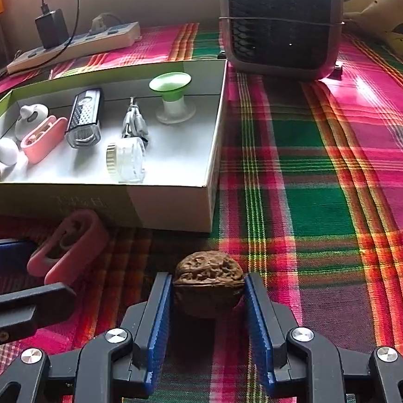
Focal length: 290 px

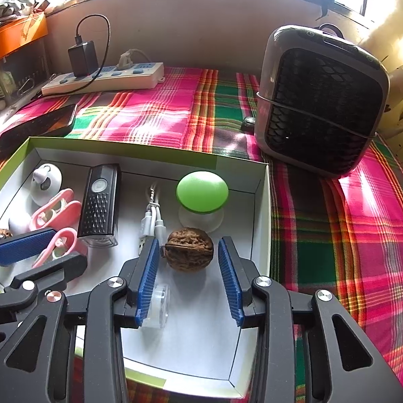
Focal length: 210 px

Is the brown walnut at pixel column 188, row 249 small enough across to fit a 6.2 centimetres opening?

yes

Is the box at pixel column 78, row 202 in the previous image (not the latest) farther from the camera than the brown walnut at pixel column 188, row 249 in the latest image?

yes

